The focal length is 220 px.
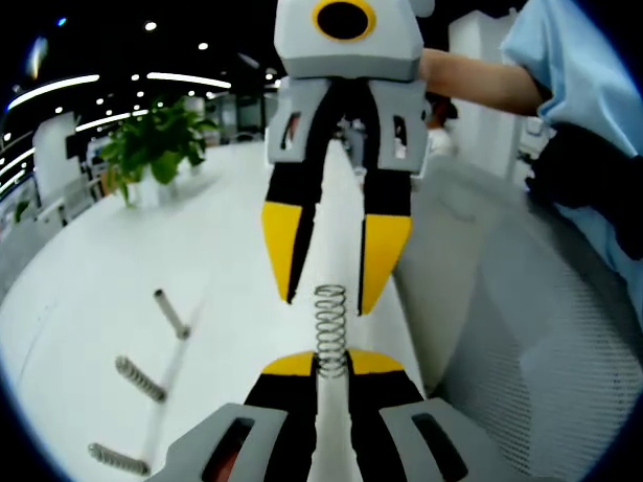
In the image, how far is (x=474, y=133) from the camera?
1284 millimetres

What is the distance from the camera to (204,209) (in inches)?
17.39

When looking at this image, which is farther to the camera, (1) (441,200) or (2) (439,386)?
(1) (441,200)

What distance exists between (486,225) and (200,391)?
312 mm

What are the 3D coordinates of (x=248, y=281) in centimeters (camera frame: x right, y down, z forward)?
(-8.7, 4.8, 25.2)

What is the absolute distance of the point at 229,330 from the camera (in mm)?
190

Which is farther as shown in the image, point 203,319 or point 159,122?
point 159,122

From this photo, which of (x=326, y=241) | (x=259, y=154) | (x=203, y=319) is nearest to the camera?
(x=203, y=319)

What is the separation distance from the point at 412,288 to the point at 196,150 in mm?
633

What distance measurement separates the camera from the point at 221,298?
226 mm

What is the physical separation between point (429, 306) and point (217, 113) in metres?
5.816

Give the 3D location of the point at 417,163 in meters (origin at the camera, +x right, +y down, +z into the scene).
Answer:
(0.045, -0.037, 0.093)

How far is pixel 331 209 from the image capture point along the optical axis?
0.427 metres

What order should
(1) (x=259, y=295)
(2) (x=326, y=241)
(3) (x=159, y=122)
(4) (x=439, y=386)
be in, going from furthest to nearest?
(3) (x=159, y=122) > (2) (x=326, y=241) > (1) (x=259, y=295) > (4) (x=439, y=386)

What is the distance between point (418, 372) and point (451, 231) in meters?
0.156

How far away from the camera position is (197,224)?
1.256 ft

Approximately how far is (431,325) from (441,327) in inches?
0.50

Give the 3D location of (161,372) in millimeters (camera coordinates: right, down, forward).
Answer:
(-148, 119, 137)

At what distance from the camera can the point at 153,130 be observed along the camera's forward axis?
1.190 feet

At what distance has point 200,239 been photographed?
333 millimetres

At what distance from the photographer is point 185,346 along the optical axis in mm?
167

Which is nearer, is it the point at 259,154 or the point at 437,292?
the point at 437,292
